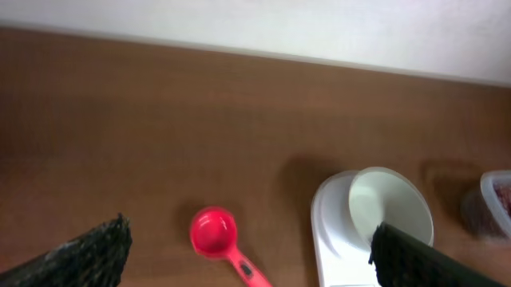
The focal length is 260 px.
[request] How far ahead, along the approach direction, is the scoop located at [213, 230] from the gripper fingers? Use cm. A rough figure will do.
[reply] 19 cm or so.
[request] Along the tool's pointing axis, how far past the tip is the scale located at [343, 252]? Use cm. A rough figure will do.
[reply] 17 cm along the approach axis.
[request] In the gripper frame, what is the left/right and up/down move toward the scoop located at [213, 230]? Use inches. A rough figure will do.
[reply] Shift 2 in to the left and 7 in down.
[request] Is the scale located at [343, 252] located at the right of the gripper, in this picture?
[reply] yes
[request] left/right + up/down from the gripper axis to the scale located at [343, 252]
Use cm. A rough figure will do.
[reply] To line the gripper up with the scale located at [343, 252] in its own frame, it should move 12 cm to the right and 21 cm down.
